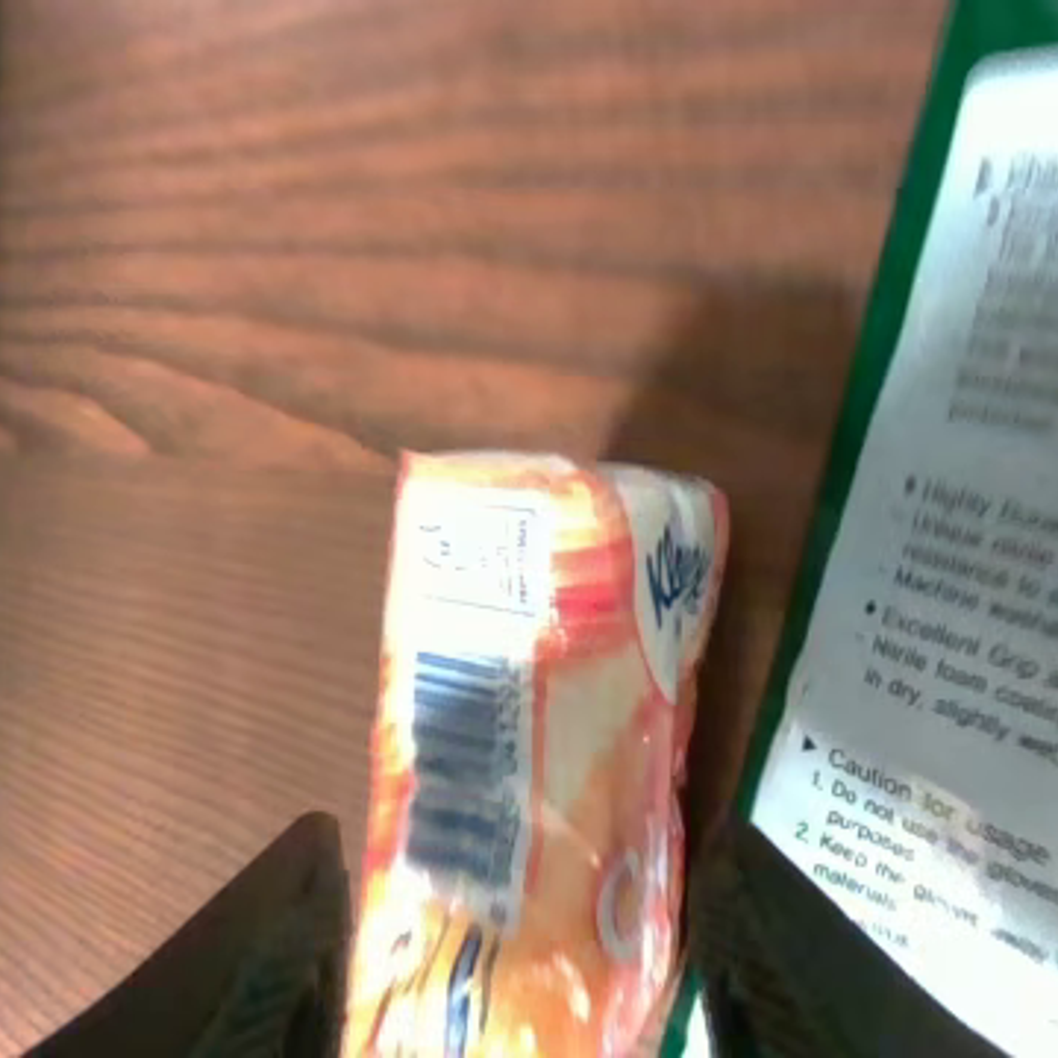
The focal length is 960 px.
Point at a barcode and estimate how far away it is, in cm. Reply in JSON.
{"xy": [465, 686], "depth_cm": 9.4}
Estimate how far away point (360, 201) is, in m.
0.174
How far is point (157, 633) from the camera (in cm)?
21.0
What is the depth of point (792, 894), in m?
0.075
